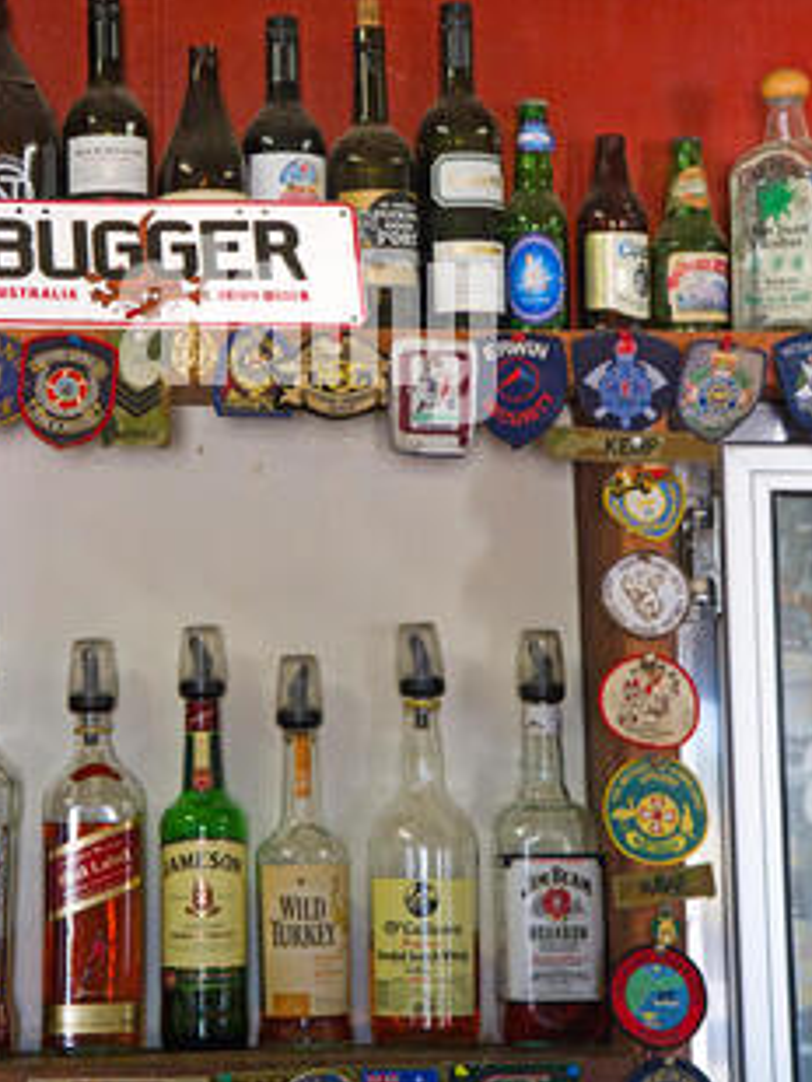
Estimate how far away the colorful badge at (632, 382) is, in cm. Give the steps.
Edges: (571, 381), (678, 381)
Physical size ≈ 9.9 cm
Apparent size = 678 - 571 = 107 px
Focal length ≈ 2250 px
Depth = focal length * physical size / apparent size = 2250 * 9.9 / 107 = 208.2 cm
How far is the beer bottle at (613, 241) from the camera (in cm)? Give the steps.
Edges: (614, 134), (613, 324)
Physical size ≈ 18.4 cm
Apparent size = sqrt((614 - 613)^2 + (324 - 134)^2) = 190 px
Depth = focal length * physical size / apparent size = 2250 * 18.4 / 190 = 217.9 cm
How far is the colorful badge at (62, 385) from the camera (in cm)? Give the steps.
Edges: (67, 335), (67, 447)
Physical size ≈ 10.2 cm
Apparent size = 447 - 335 = 112 px
Depth = focal length * physical size / apparent size = 2250 * 10.2 / 112 = 204.9 cm
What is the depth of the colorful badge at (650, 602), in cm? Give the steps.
Edges: (600, 596), (689, 596)
Physical size ≈ 8.3 cm
Apparent size = 689 - 600 = 89 px
Depth = focal length * physical size / apparent size = 2250 * 8.3 / 89 = 209.8 cm
